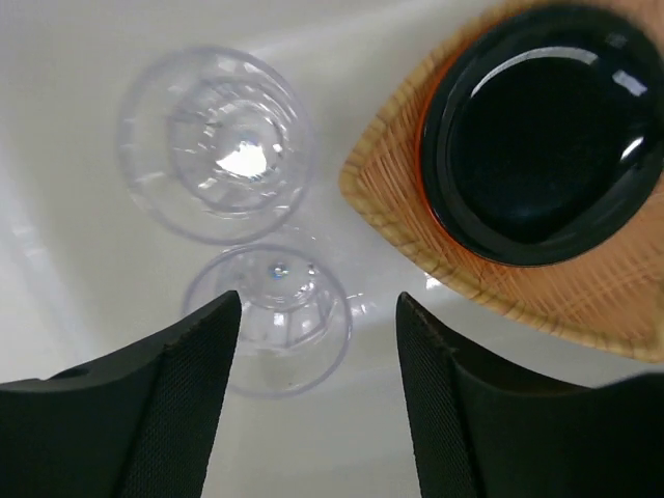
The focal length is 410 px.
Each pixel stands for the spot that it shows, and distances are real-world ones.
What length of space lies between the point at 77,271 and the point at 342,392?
215 millimetres

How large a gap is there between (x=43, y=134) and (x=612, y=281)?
37.8 cm

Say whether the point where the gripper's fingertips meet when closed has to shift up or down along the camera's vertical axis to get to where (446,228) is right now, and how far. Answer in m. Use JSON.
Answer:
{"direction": "up", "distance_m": 0.031}

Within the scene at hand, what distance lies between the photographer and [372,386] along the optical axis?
322 millimetres

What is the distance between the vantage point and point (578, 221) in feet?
0.829

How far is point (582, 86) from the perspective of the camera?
23.2cm

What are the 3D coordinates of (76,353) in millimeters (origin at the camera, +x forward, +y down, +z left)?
(301, 75, 191)

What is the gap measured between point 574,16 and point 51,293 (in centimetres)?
37.0

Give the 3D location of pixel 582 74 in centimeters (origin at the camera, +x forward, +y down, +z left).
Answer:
(23.0, -10.2, -14.3)

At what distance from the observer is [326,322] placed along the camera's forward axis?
30.4cm

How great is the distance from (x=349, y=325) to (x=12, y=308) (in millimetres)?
242

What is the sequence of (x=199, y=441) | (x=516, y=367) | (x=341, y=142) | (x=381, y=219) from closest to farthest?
1. (x=516, y=367)
2. (x=199, y=441)
3. (x=381, y=219)
4. (x=341, y=142)

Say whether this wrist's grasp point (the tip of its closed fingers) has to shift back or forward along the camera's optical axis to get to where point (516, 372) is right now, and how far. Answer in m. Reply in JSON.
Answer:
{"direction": "back", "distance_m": 0.071}

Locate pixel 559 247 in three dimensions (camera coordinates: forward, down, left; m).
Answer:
(0.255, -0.003, -0.144)

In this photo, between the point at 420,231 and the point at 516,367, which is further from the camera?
the point at 420,231

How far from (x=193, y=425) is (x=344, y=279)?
7.88 inches

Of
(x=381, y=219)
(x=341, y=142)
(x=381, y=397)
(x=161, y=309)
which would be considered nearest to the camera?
(x=381, y=219)

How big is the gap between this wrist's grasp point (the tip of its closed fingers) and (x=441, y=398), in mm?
71

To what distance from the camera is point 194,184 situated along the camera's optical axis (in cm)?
26.9

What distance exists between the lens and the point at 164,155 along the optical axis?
0.263 metres

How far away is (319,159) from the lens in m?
0.269

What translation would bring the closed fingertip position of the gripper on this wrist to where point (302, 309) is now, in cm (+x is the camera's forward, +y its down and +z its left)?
(15.1, 2.5, 1.6)

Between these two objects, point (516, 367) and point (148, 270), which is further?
point (148, 270)

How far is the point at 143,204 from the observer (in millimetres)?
271

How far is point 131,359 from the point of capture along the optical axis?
0.085m

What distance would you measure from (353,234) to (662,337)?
200 mm

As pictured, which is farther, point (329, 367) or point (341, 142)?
point (329, 367)
